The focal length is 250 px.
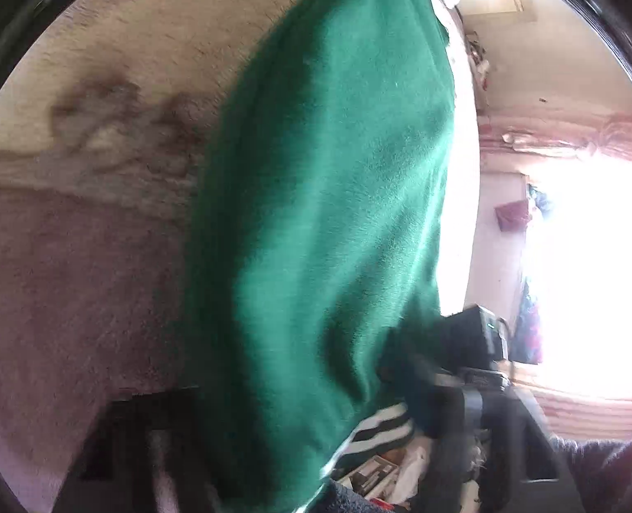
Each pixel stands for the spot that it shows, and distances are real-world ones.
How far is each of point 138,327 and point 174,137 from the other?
0.109m

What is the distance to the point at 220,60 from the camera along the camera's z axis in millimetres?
120

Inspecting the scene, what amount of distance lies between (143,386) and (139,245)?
0.281 ft

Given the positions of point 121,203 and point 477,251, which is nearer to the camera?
point 121,203

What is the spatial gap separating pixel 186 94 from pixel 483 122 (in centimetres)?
178.9

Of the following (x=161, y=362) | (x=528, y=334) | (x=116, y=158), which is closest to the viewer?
(x=116, y=158)

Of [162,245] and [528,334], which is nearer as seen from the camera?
[162,245]

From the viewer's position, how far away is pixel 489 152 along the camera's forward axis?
1173 mm

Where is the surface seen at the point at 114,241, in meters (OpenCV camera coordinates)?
(-0.105, -0.009, 0.099)

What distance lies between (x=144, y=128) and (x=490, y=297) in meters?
1.510

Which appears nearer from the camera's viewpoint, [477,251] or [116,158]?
[116,158]

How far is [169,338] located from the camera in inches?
4.95

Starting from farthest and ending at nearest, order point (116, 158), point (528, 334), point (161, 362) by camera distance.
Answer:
point (528, 334), point (161, 362), point (116, 158)

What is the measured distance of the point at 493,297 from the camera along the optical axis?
1.126m

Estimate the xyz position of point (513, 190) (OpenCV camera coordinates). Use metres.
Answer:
(1.212, -0.418, 1.158)

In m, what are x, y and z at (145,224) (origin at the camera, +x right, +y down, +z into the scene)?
(-0.091, -0.018, 0.111)

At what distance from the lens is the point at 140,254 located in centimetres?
11.1

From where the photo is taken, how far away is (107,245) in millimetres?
96

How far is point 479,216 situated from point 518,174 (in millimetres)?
418

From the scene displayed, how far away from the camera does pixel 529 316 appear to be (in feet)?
3.256

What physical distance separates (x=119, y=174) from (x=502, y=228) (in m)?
1.589

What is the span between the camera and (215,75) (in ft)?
0.398

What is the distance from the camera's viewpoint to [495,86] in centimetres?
121.5
